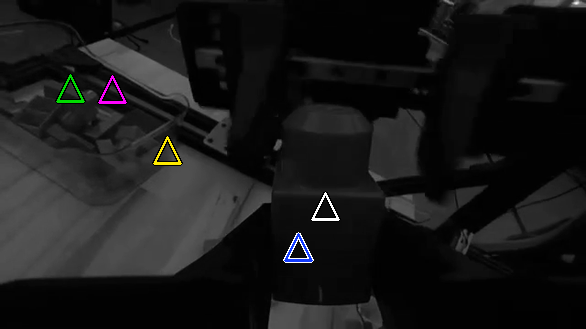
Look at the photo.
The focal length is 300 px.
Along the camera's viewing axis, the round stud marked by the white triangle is 0.081 metres out.
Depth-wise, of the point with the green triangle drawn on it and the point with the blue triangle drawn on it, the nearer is the point with the blue triangle drawn on it.
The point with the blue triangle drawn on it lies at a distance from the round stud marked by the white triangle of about 0.015 metres.
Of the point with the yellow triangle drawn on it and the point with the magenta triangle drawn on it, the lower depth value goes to the point with the yellow triangle drawn on it.
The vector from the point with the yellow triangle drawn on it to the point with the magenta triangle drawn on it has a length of 0.184 metres.
